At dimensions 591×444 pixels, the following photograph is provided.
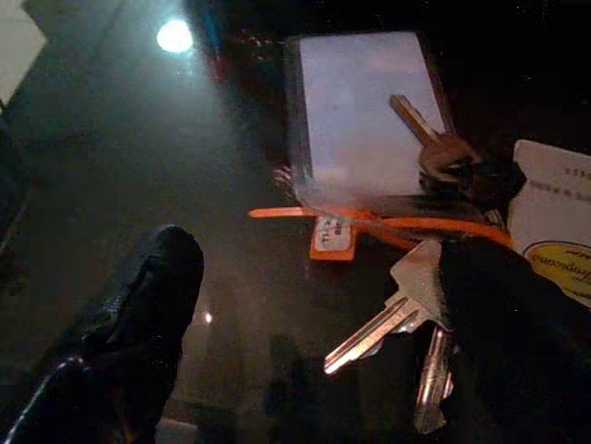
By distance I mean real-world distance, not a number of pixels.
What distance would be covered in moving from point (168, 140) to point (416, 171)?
118 millimetres

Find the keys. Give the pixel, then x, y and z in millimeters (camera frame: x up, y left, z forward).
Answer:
[407,319], at (-29, -33, 106)

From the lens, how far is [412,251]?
113 mm

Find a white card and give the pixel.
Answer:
(366, 120)

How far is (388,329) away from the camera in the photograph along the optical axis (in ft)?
0.35

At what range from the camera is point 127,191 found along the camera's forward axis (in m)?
0.17

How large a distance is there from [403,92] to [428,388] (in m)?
0.12

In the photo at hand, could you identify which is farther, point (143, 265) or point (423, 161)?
point (423, 161)

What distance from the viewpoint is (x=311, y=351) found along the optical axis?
0.418ft

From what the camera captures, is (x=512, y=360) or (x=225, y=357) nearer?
(x=512, y=360)

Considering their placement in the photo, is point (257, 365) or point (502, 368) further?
point (257, 365)

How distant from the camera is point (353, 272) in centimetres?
13.7

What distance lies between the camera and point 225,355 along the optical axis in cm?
13.1

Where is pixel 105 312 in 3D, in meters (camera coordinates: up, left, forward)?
(-0.016, 0.032, 0.064)

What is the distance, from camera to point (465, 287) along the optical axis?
8.4cm

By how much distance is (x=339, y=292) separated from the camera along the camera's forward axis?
0.13 m

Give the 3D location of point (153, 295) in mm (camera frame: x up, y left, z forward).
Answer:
(-15, 27, 72)

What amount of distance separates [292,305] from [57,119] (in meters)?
0.17

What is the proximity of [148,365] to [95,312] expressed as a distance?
0.01 meters
